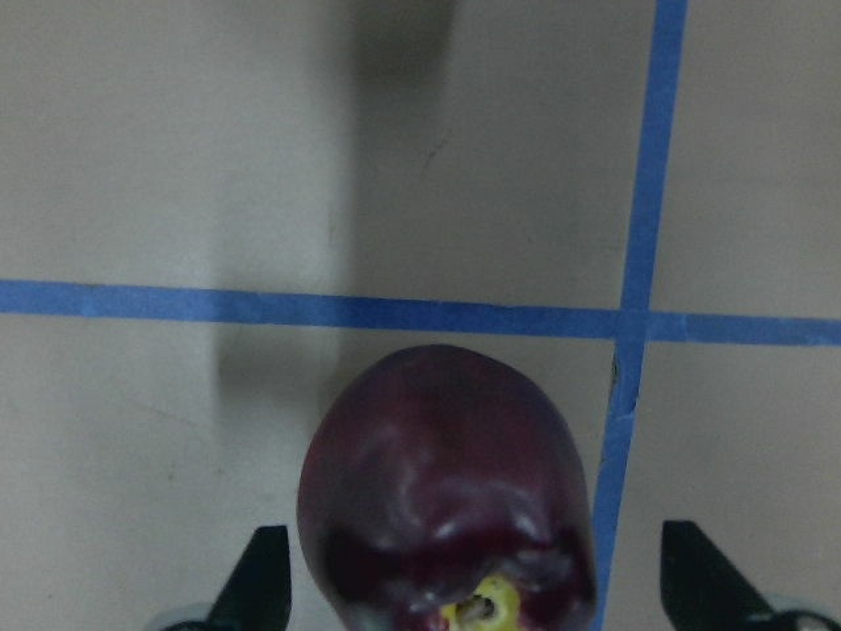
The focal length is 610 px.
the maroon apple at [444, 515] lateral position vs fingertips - 8 mm to the left
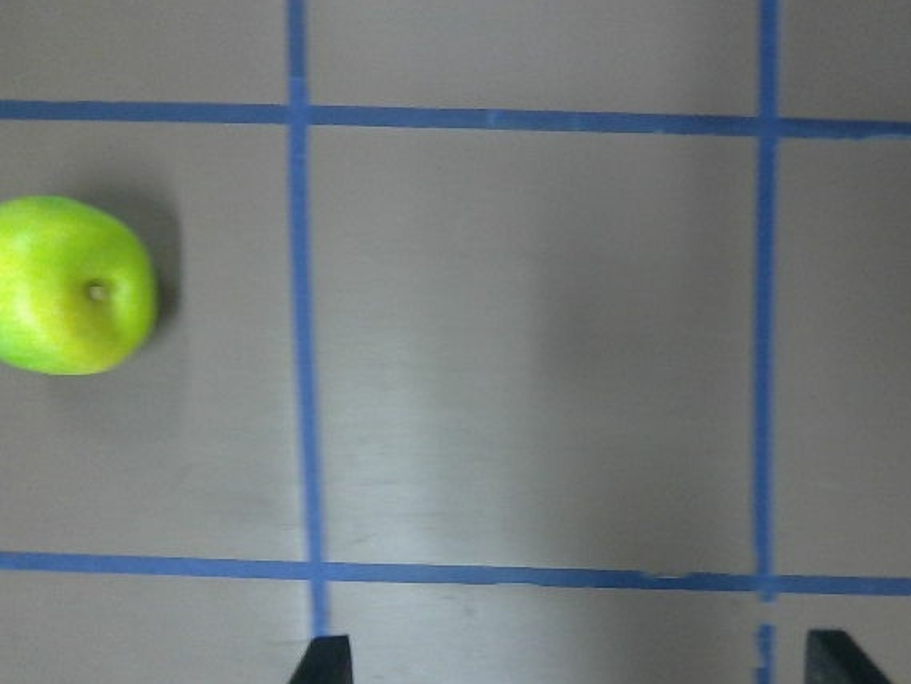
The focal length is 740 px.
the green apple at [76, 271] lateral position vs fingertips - 207 mm to the left
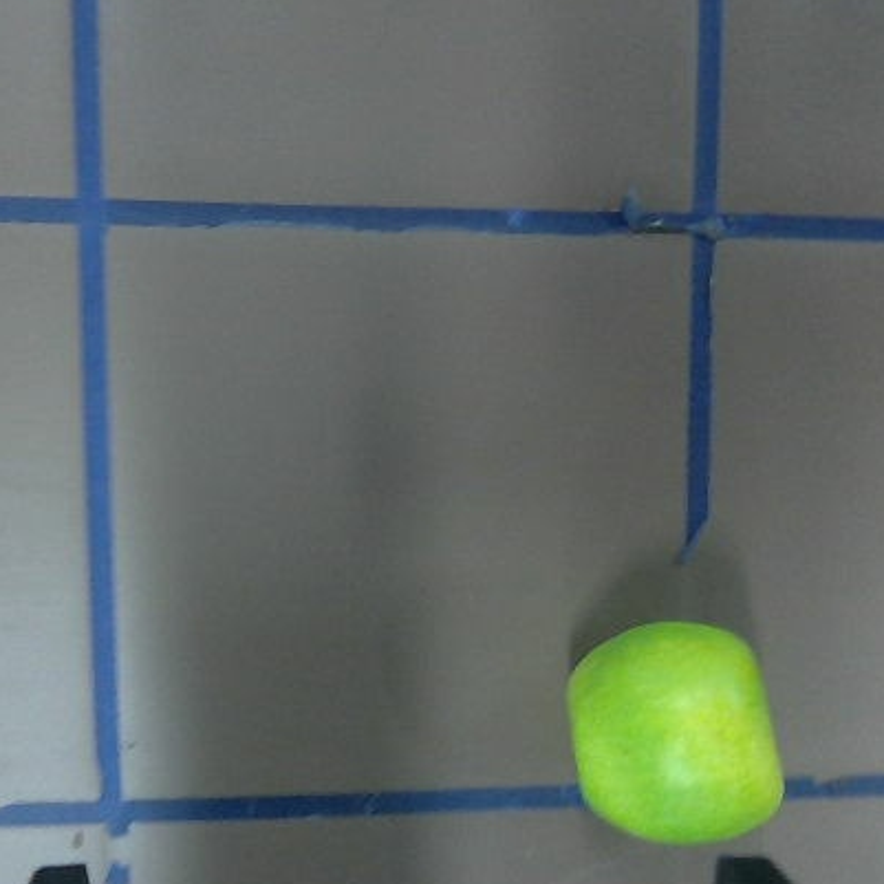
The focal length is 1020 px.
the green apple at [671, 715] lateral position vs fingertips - 113 mm to the right
